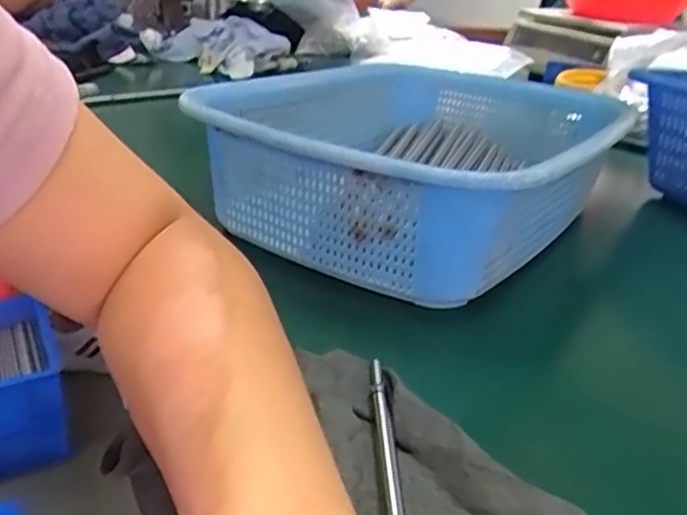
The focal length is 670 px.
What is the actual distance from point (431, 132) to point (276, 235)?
0.262 m

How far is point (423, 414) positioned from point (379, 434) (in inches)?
0.80

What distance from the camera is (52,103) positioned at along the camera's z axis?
242 mm

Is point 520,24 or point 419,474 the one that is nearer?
point 419,474

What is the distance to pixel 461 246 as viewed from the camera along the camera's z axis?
0.355 m

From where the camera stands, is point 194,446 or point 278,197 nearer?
point 194,446

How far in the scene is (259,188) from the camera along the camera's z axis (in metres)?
0.396

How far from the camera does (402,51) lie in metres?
1.124

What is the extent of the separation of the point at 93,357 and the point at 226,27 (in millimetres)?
740

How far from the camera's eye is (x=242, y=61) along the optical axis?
90.1 centimetres

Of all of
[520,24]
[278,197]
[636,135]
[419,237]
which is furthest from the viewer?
[520,24]

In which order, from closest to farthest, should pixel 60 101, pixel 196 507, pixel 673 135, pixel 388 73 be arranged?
1. pixel 196 507
2. pixel 60 101
3. pixel 673 135
4. pixel 388 73

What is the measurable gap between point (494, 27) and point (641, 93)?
1.544 feet

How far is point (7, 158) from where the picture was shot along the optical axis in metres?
0.233

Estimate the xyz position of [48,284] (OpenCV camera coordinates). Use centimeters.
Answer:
(-12.0, 1.1, 27.1)

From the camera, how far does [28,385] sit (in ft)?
3.594

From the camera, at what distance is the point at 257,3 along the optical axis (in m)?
1.412

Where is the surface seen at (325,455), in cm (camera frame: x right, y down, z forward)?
(-0.6, 6.3, 21.2)

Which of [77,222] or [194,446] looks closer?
[194,446]

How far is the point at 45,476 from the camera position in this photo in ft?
3.776

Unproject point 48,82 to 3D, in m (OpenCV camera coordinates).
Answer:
(-0.107, -0.063, 0.243)

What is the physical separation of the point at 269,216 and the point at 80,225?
0.153 metres

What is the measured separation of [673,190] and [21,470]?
3.596ft
